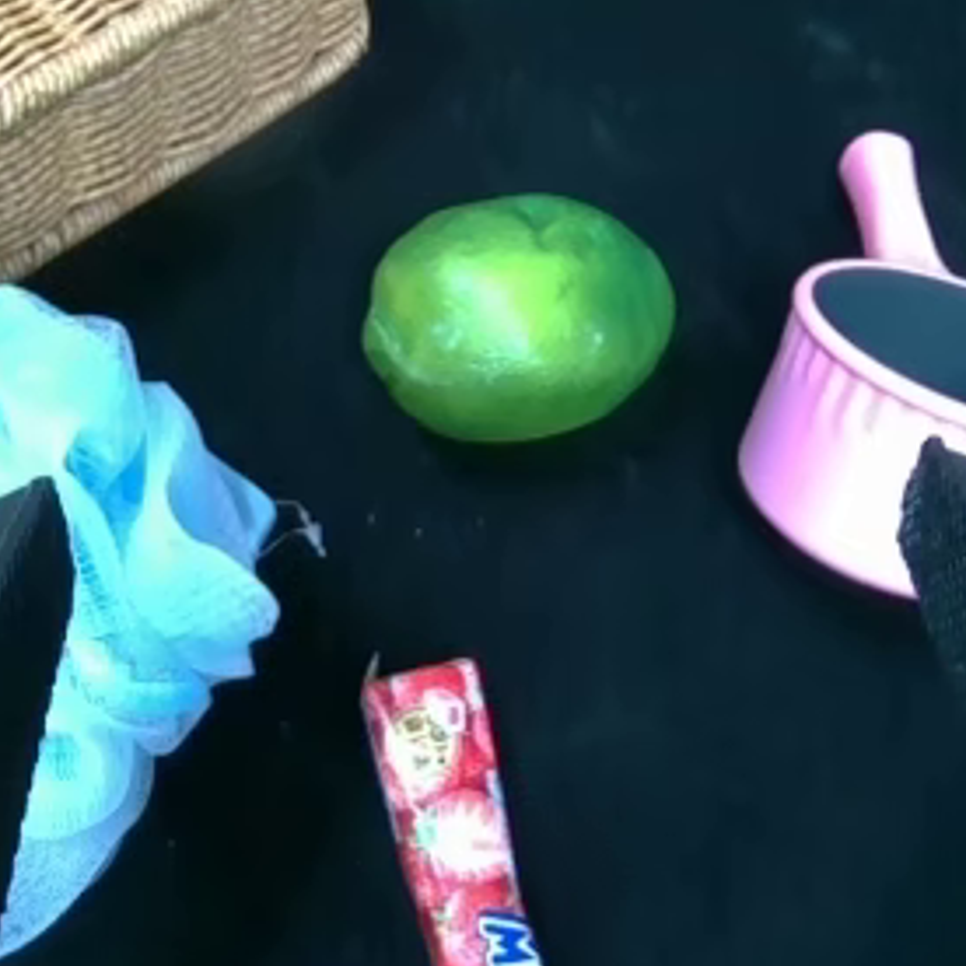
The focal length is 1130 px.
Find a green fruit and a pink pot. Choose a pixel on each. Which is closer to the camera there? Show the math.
Green fruit: at (523, 295), depth ≈ 27.4 cm
Pink pot: at (925, 327), depth ≈ 30.7 cm
Comparison: 27.4 < 30.7
Answer: green fruit
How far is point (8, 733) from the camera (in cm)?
10.3
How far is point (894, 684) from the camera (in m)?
0.312
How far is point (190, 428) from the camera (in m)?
0.233
